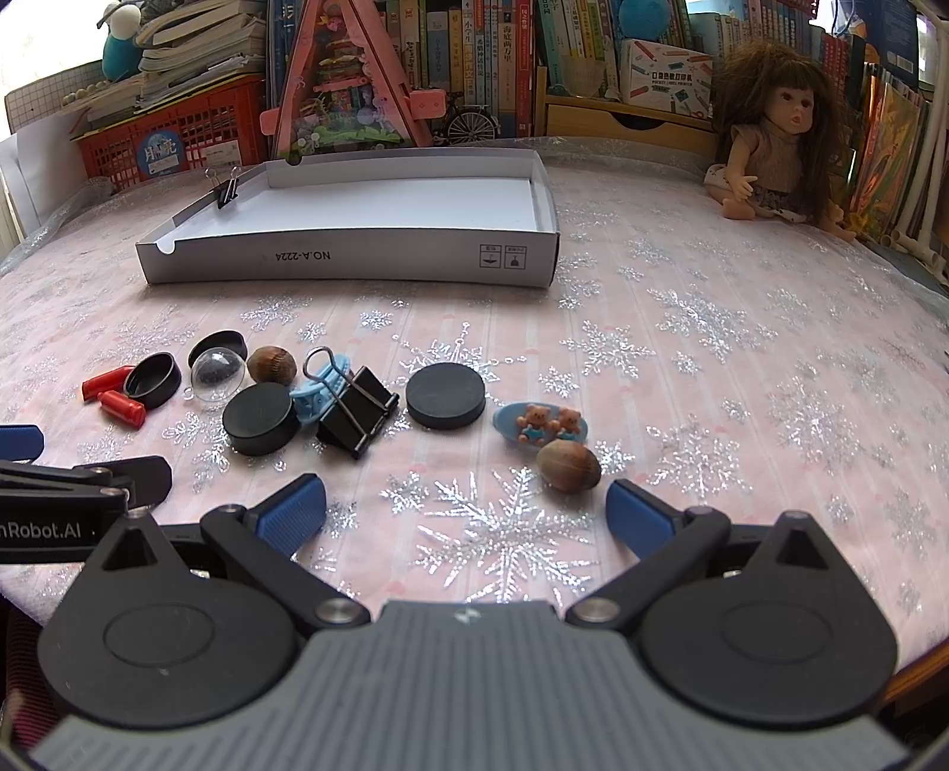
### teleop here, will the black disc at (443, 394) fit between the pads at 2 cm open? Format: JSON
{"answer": false}

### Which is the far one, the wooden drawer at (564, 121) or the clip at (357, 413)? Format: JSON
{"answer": "wooden drawer"}

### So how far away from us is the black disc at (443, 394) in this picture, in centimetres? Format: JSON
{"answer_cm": 18}

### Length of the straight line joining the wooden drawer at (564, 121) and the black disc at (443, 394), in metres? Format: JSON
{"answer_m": 0.46}

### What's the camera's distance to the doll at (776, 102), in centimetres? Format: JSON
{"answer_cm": 34}

